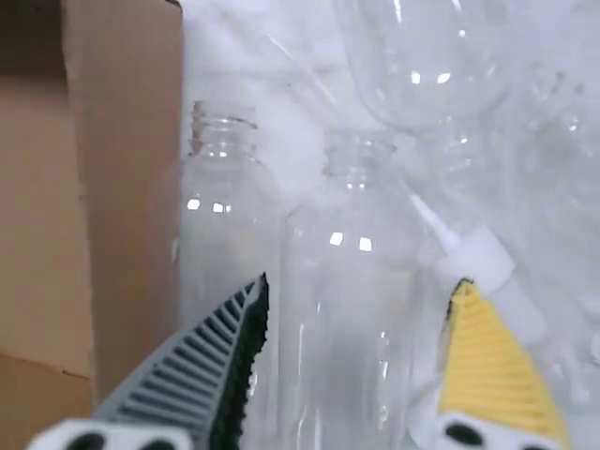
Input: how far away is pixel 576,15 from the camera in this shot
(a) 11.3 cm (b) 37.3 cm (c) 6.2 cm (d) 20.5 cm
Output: (a)
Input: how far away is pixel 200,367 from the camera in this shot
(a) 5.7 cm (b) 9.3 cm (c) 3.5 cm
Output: (b)
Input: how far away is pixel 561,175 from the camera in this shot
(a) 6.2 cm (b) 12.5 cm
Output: (b)
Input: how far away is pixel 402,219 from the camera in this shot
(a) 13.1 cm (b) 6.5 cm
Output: (a)
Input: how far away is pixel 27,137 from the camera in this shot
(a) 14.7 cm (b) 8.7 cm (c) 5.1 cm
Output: (a)
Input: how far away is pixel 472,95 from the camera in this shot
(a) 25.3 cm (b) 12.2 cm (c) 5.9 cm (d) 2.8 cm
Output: (b)
